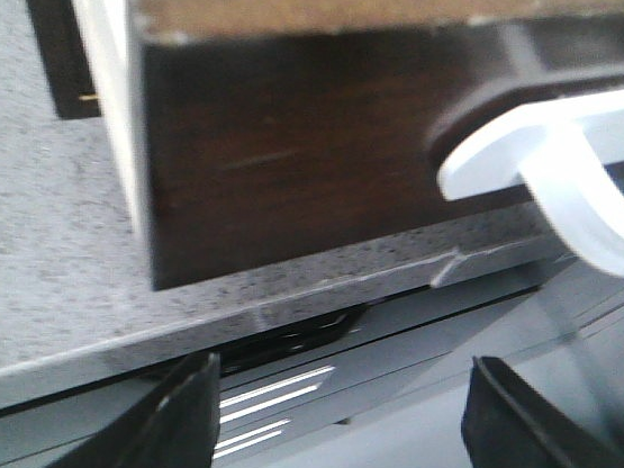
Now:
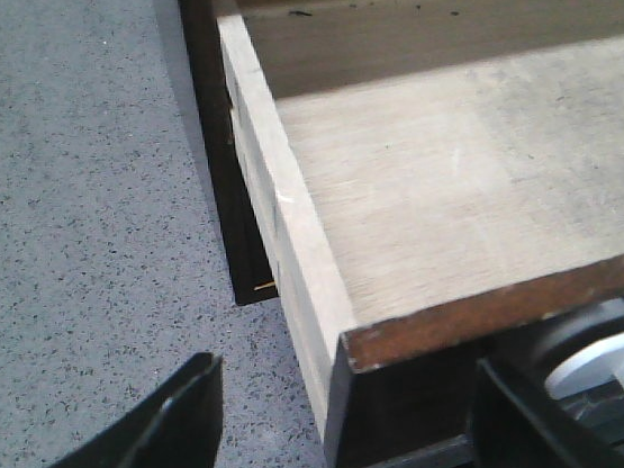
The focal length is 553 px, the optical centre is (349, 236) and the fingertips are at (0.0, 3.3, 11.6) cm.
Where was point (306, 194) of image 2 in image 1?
out of view
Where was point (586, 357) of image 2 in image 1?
[496, 133]
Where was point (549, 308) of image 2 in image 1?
[478, 10]
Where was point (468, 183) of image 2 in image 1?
out of view
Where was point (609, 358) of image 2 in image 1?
[520, 142]
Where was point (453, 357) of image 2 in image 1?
[326, 71]
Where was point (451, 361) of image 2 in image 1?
[323, 87]
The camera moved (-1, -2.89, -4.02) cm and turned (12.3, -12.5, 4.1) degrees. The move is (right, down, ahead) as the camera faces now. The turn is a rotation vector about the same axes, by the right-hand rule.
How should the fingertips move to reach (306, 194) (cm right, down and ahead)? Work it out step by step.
Match in image 1: out of view, so can't triangulate
Depth by eye ≈ 15.0 cm
Right of the camera = (x - centre x) * depth / focal length = (306 - 349) * 15.0 / 553 = -1.2 cm
Down from the camera = (y - centre y) * depth / focal length = (194 - 236) * 15.0 / 553 = -1.1 cm
Offset = (right, down, depth) - fingertips = (-1.2, -1.1, 15.0) - (0.0, 3.3, 11.6) = (-1.2, -4.4, 3.4) cm
Between the fingers? no
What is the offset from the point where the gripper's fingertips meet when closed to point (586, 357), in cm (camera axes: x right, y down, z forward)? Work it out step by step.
Match in image 1: (496, 133)
Lens distortion: small
Without the rotation = (496, 133) rotated by (-12.3, 12.5, -4.1) degrees = (627, 234)
Shift in y = 234 - 357 = -123 px
Pixels from centre = 234 - 236 = -2 px
Depth = (focal length * move down - pixels from centre * move ahead) / shift = (553 * (-2.89) - (-2) * (-4.02)) / (-123) = (-1598.17 - 8.04) / (-123) = -1606.21 / (-123) = 13.1 cm
Right of the camera = (x - centre x) * depth / focal length = (586 - 349) * 13.1 / 553 = 5.6 cm
Down from the camera = (y - centre y) * depth / focal length = (357 - 236) * 13.1 / 553 = 2.9 cm
Offset = (right, down, depth) - fingertips = (5.6, 2.9, 13.1) - (0.0, 3.3, 11.6) = (5.6, -0.4, 1.5) cm
Between the fingers? no
